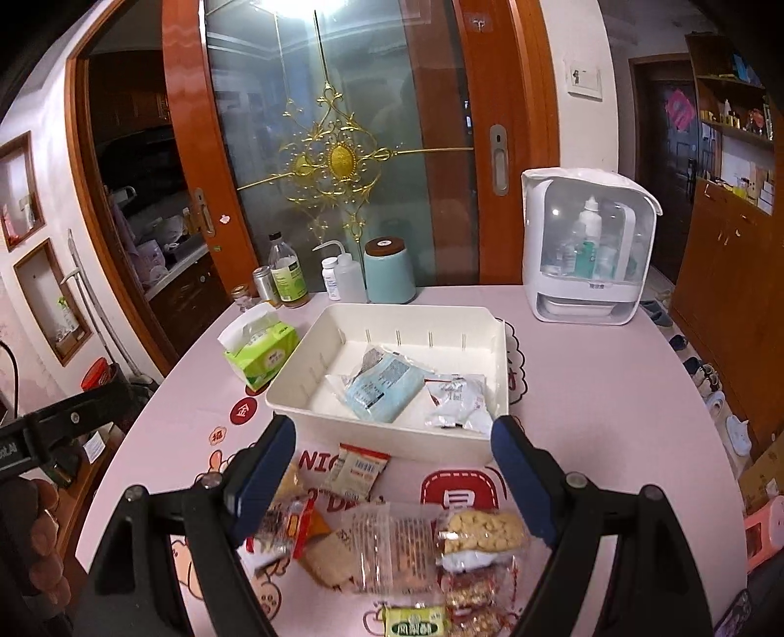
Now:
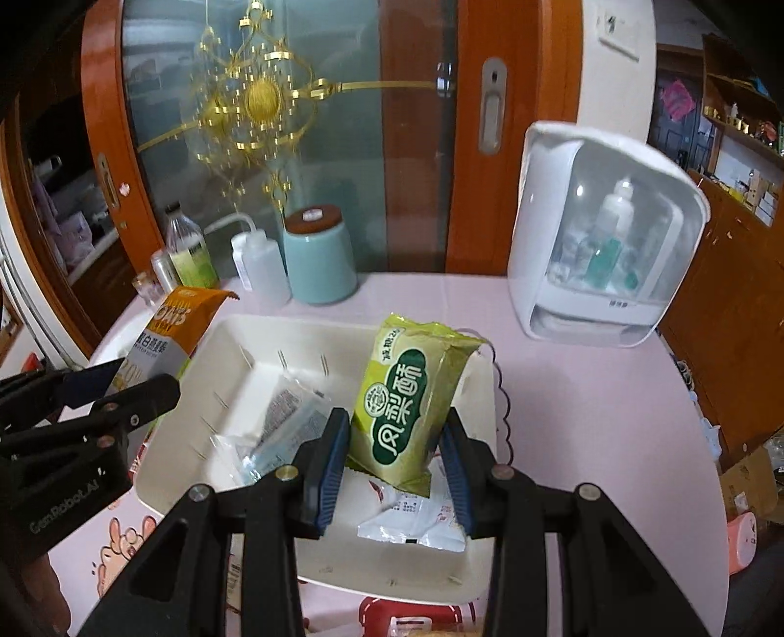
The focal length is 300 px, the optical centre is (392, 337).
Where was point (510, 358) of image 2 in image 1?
[526, 334]
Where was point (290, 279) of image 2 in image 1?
[368, 288]
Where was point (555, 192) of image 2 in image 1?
[539, 215]
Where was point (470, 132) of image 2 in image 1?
[487, 180]
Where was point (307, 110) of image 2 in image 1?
[375, 169]
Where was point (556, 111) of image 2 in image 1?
[544, 155]
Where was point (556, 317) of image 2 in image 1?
[553, 301]
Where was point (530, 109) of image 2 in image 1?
[526, 157]
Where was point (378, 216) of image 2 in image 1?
[428, 245]
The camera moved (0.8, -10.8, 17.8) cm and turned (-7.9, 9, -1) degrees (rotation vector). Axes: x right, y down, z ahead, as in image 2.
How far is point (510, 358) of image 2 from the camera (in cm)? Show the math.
In image 1: (526, 334)
Lens distortion: too large to triangulate
Depth ≈ 39.0 cm
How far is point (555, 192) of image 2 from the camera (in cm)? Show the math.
In image 1: (539, 215)
Lens distortion: too large to triangulate
Depth ≈ 26.0 cm
